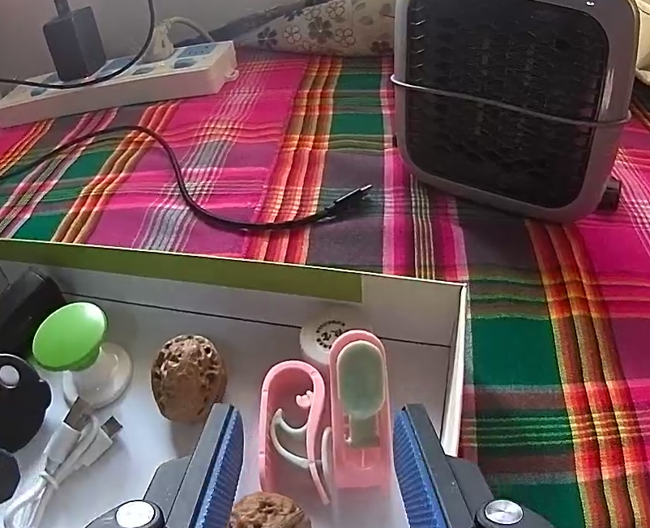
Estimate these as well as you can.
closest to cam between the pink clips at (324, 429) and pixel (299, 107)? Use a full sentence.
Comparing how far the pink clips at (324, 429) and pixel (299, 107) are from the camera, the nearer is the pink clips at (324, 429).
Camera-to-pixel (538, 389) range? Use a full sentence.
The depth of pixel (538, 389) is 17.6 cm.
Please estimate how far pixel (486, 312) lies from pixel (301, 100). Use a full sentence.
Going straight from pixel (486, 312) to pixel (301, 100) covers 24.1 cm.
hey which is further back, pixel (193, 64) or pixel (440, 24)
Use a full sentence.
Seen from the camera, of pixel (193, 64) and pixel (440, 24) the further one is pixel (193, 64).
